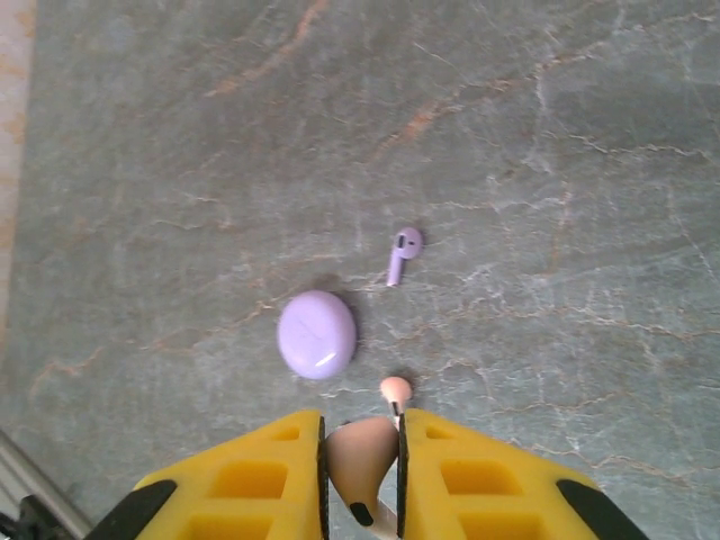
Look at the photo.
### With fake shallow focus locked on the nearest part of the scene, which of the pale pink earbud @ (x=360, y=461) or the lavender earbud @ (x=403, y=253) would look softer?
the lavender earbud

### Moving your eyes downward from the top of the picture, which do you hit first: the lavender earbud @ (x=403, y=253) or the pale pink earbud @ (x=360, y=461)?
the lavender earbud

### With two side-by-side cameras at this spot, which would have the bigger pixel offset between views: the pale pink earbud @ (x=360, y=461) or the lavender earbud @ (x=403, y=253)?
the pale pink earbud

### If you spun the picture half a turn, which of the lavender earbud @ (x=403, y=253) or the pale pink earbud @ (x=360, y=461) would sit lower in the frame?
the lavender earbud

